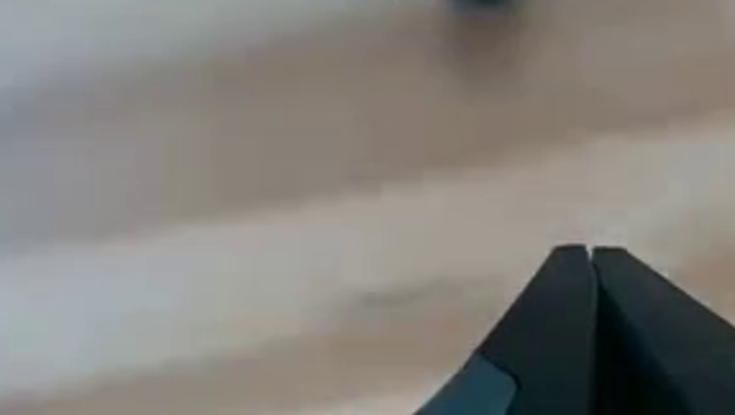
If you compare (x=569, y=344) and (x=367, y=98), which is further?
(x=367, y=98)

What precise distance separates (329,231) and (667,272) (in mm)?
69

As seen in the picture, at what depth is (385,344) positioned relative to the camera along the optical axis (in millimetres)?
175

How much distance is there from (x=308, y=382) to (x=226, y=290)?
0.083ft

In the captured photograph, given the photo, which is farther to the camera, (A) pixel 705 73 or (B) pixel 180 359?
(B) pixel 180 359

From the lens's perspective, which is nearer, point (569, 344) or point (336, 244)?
point (569, 344)

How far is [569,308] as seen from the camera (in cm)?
8.3

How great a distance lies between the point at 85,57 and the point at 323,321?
0.07 m

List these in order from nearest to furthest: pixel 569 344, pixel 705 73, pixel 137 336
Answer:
pixel 569 344
pixel 705 73
pixel 137 336

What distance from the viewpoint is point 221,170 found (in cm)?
16.9

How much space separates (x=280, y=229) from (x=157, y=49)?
0.04 metres

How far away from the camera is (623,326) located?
0.08 m

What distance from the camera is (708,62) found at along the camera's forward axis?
6.06 inches

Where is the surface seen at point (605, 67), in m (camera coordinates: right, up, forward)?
(0.046, 0.027, 0.156)

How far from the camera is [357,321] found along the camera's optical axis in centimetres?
17.5

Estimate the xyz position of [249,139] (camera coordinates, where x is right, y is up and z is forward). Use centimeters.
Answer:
(-2.2, 1.3, 16.7)

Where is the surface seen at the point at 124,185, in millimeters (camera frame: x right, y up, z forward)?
(-46, 5, 171)

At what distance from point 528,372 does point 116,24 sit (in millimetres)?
121

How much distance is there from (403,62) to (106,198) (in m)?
0.06

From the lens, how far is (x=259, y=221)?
0.560 feet

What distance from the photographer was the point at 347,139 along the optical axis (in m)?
0.17

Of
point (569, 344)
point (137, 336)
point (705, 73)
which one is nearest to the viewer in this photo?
point (569, 344)

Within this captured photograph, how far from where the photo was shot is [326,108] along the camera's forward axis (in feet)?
0.54
